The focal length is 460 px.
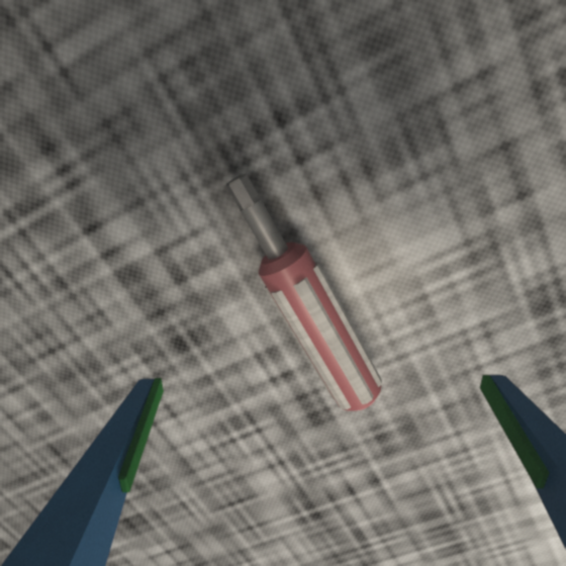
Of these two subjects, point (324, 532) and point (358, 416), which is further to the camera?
point (324, 532)

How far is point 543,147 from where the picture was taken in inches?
6.34

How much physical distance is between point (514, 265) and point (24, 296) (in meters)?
0.198

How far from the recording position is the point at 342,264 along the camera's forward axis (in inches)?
7.16

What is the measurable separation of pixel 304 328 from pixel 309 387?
0.155ft

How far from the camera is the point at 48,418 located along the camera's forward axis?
220 millimetres

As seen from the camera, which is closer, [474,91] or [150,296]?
[474,91]

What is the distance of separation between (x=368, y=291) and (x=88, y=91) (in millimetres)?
125

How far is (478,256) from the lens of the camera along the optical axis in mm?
179

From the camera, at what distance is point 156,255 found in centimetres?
18.3

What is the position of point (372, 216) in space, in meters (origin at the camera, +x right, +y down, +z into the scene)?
(0.034, -0.025, 0.173)

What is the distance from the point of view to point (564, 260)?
0.178 m

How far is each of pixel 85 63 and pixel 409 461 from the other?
0.216 m

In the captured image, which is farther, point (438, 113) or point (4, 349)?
point (4, 349)

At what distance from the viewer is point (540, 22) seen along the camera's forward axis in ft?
0.477

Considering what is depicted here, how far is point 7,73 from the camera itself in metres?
0.156

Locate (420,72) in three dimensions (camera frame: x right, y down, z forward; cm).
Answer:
(4.5, -6.9, 15.2)
